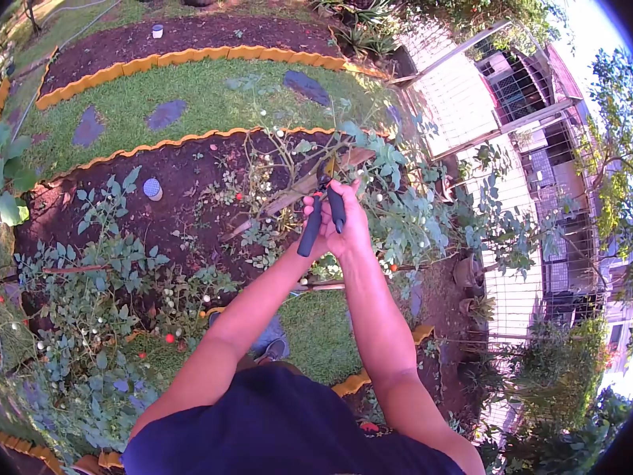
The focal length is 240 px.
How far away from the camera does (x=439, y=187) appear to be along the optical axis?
2.582m

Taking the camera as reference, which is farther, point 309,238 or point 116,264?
point 116,264

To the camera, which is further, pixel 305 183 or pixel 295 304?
pixel 295 304

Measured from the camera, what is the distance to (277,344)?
1409 millimetres

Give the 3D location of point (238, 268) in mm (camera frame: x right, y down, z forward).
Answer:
(-429, 172, 1282)

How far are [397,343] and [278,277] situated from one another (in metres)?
0.235

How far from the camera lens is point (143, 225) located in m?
1.086

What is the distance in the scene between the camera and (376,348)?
0.365 m

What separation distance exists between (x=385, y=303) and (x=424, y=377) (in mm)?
2092

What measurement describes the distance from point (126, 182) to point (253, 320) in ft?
1.939

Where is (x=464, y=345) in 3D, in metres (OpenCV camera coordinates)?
(1.925, 1.390, 2.474)

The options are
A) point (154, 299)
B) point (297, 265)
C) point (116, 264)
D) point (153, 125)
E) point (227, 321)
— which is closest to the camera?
point (227, 321)

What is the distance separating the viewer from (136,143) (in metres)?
1.172

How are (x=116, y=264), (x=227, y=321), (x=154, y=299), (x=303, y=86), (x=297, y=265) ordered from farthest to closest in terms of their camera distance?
1. (x=303, y=86)
2. (x=154, y=299)
3. (x=116, y=264)
4. (x=297, y=265)
5. (x=227, y=321)

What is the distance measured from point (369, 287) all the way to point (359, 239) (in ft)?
0.250

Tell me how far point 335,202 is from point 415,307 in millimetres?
2116

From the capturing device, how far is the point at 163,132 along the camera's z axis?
4.135 ft

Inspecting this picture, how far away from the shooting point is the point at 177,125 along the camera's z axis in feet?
4.283

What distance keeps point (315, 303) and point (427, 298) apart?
4.343ft

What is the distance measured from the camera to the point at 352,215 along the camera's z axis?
1.219ft

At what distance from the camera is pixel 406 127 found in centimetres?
270.4

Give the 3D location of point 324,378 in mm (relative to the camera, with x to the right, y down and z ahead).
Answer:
(70, 1022, 1547)

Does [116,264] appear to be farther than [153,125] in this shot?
No
